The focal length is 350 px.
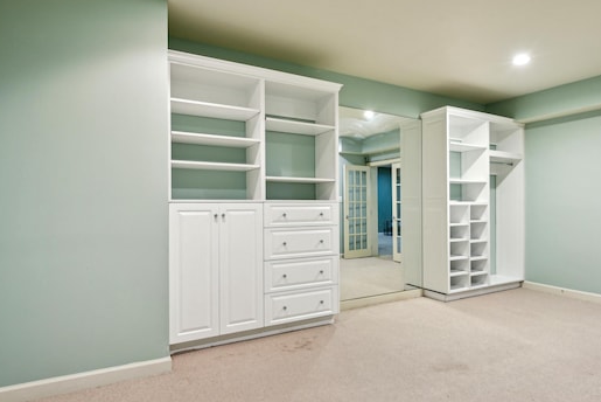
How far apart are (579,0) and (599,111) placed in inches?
87.8

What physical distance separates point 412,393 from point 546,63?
3453 millimetres

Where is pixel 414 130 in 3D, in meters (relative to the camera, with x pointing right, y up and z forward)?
(1.50, 0.92, 4.54)

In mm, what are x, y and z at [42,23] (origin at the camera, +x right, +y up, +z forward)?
(-1554, 1070, 2243)

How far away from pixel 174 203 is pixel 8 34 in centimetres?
135

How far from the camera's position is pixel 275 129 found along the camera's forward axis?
11.2 feet

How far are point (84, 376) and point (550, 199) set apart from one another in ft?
16.9

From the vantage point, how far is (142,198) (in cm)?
245

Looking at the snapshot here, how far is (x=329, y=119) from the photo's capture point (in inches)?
135

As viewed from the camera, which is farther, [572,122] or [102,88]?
[572,122]

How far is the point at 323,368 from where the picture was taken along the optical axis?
2457 millimetres

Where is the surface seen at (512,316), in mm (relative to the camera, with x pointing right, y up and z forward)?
(2187, -1181, 3519)

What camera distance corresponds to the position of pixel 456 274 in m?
4.15

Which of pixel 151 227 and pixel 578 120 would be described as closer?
pixel 151 227

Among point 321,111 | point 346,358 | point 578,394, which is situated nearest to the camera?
point 578,394

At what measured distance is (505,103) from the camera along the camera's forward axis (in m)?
4.78

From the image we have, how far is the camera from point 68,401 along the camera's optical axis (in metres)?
2.14

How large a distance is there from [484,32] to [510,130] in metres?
2.39

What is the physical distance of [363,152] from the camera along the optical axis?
7514 millimetres

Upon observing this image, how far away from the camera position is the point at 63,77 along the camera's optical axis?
89.7 inches

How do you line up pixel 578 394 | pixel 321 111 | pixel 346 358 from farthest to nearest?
pixel 321 111 > pixel 346 358 > pixel 578 394

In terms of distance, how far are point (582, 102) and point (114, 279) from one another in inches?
196
